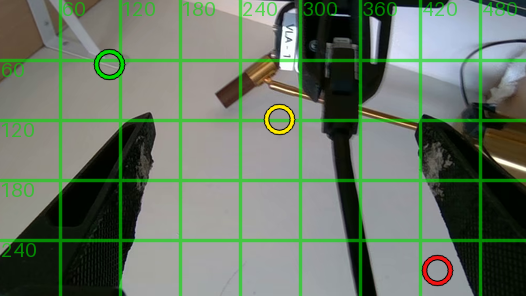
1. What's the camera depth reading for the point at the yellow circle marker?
roughly 62.3 cm
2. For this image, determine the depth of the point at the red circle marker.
roughly 46.9 cm
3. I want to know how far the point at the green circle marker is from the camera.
roughly 65.9 cm
